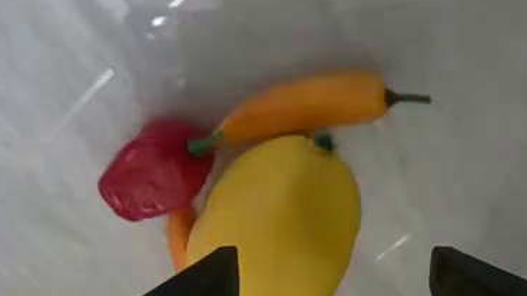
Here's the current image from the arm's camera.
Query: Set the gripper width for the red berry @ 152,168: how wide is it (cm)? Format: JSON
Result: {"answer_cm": 2.6}
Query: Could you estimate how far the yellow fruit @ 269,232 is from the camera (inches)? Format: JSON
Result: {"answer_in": 5.0}
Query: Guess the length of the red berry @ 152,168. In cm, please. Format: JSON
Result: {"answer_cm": 3.8}
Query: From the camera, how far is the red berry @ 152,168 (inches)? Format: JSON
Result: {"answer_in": 5.4}
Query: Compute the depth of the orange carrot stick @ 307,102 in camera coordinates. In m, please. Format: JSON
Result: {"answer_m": 0.142}
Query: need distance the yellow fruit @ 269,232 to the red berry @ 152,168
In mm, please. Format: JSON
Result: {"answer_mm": 41}
